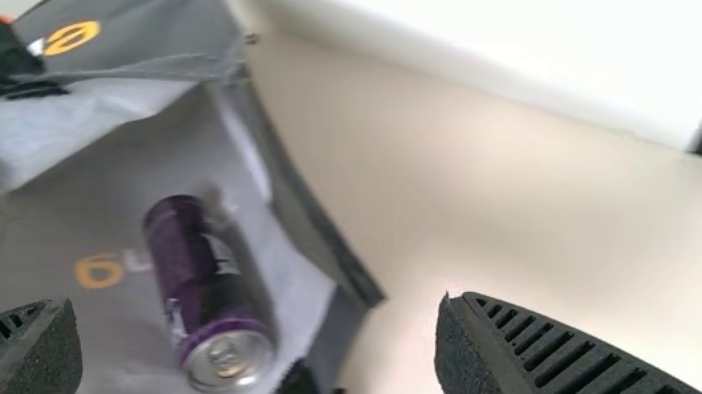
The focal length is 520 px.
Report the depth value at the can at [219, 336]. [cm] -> Approx. 31.1 cm
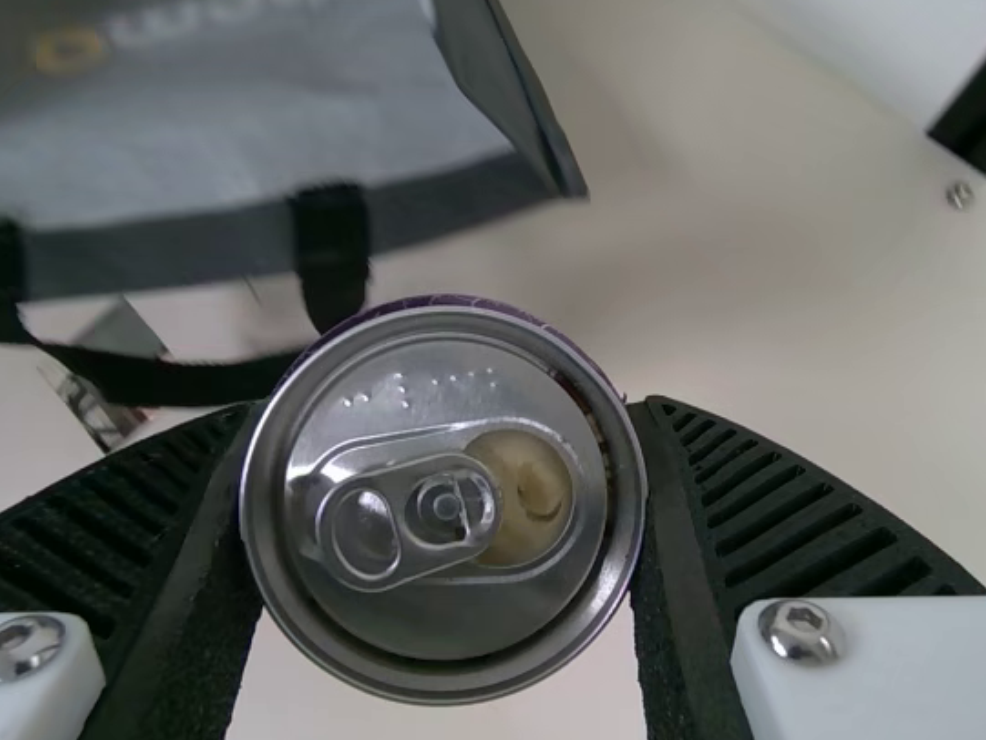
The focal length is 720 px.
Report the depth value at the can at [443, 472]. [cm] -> Approx. 9.4 cm
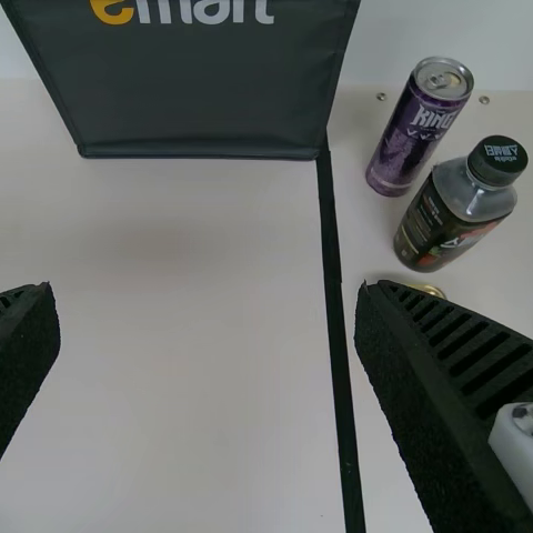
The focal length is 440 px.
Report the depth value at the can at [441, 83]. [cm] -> Approx. 38.8 cm
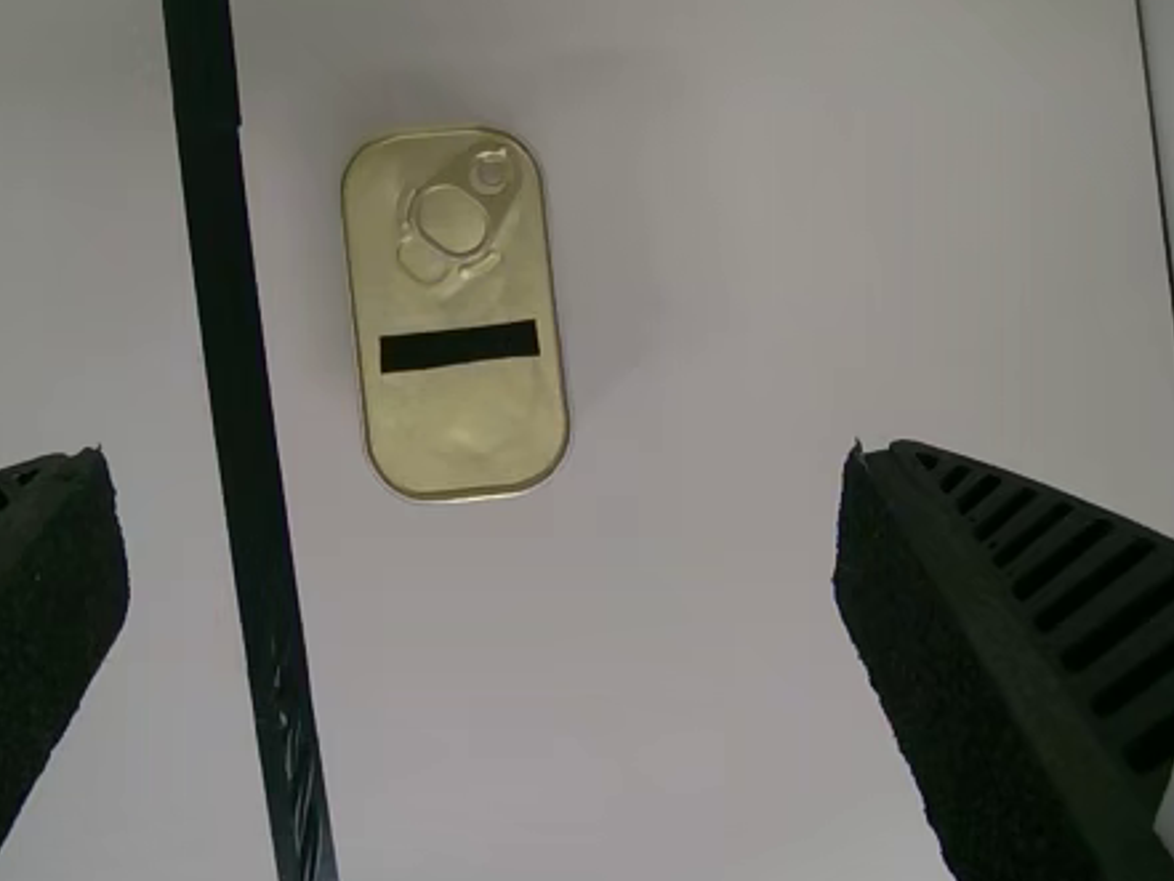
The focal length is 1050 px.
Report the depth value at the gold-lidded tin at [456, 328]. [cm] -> Approx. 28.4 cm
